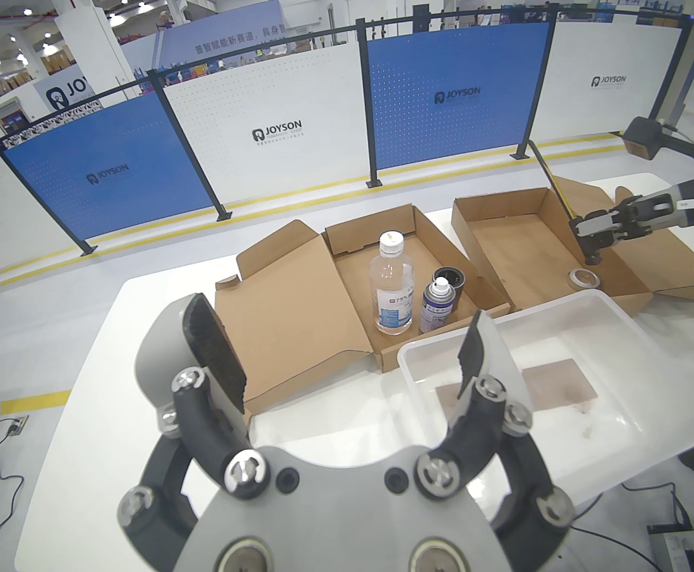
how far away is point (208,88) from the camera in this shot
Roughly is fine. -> 180 cm
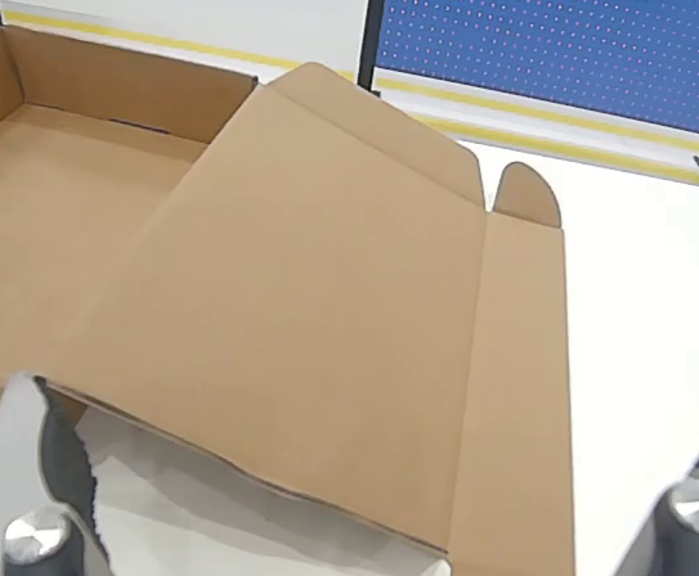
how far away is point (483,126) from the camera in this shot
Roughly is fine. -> 240 cm
